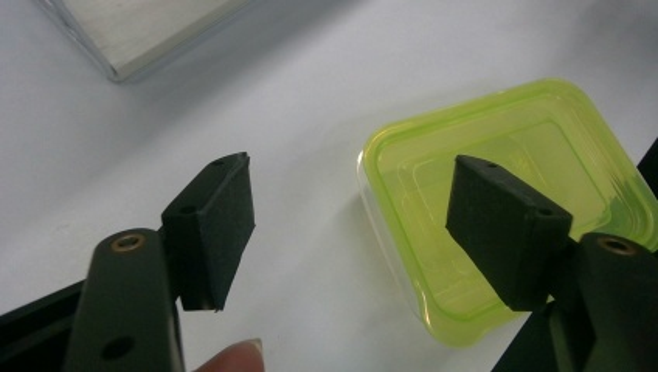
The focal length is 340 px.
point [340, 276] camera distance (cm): 20
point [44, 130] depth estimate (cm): 20
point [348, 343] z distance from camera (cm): 19
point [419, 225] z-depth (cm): 17
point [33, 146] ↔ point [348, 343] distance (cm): 22
